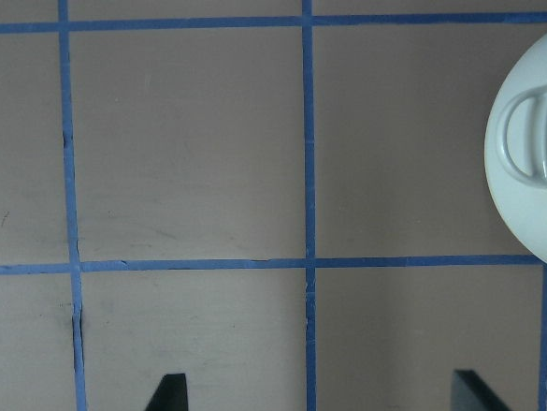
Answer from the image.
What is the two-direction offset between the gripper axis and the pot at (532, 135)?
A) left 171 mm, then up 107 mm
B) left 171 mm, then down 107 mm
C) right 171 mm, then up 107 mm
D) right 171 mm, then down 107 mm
C) right 171 mm, then up 107 mm
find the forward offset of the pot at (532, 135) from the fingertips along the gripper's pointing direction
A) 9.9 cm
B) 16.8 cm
B) 16.8 cm
